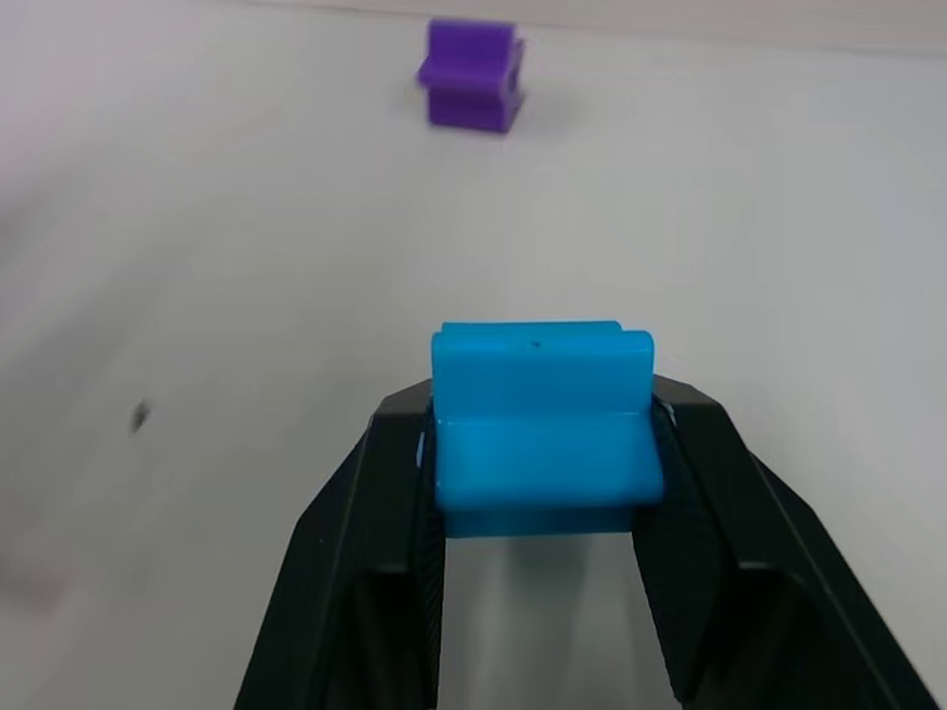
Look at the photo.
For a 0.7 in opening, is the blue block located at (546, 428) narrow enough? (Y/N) N
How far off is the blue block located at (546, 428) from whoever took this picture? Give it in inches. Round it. It's 3 in away.
